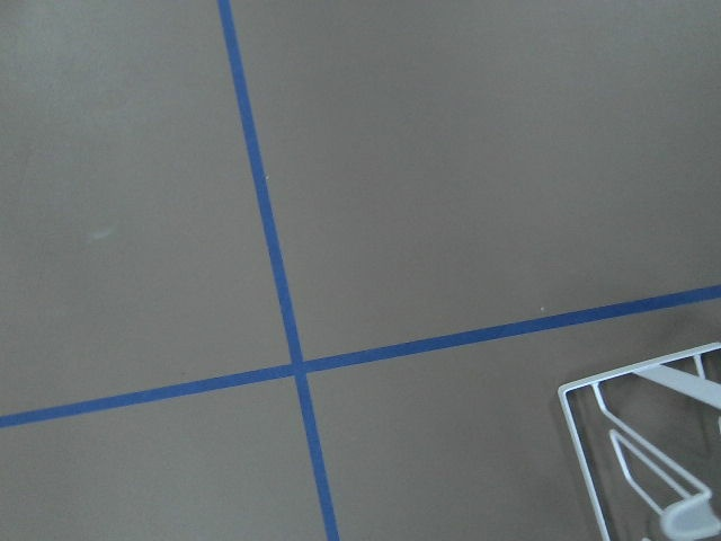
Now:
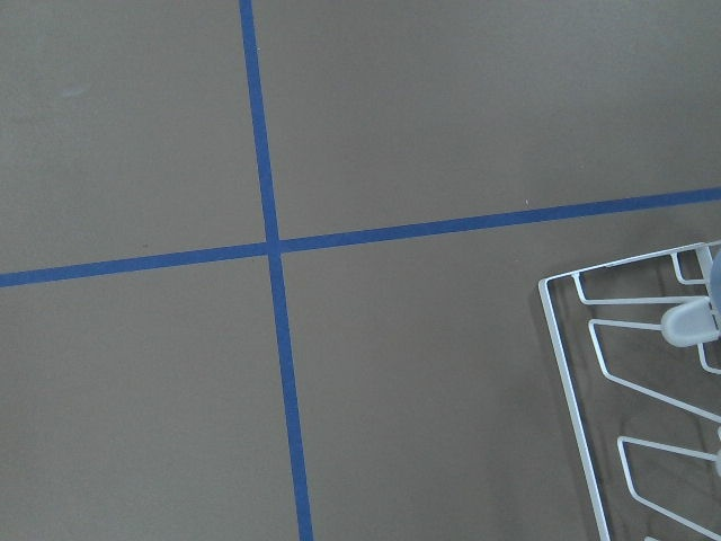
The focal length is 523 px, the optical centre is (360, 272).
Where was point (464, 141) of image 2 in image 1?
[477, 252]
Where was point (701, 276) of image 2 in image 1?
out of view
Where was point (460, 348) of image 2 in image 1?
[483, 456]
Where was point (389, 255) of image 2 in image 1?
[409, 369]
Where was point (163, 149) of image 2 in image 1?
[191, 281]
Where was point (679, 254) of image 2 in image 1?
[703, 354]
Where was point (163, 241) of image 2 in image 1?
[199, 369]
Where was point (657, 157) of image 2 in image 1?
[676, 253]
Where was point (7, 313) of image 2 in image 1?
[68, 442]
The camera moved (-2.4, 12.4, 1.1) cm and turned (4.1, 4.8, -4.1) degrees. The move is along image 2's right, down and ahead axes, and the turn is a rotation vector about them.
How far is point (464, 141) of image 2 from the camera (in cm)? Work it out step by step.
In image 1: (477, 252)
Lens distortion: small
Corrected for the turn = (477, 252) rotated by (-4.1, -4.8, 4.1) degrees = (432, 296)
Parallax in y = 296 - 141 = 155 px
Pixels from centre = 296 - 272 = 24 px
Depth = (focal length * move down - pixels from centre * move ahead) / parallax = (523 * 12.4 - 24 * 1.1) / 155 = (6485.2 - 26.4) / 155 = 6458.8 / 155 = 41.7 cm
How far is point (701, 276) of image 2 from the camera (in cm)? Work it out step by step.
In image 1: out of view, so can't triangulate
Depth ≈ 40.5 cm
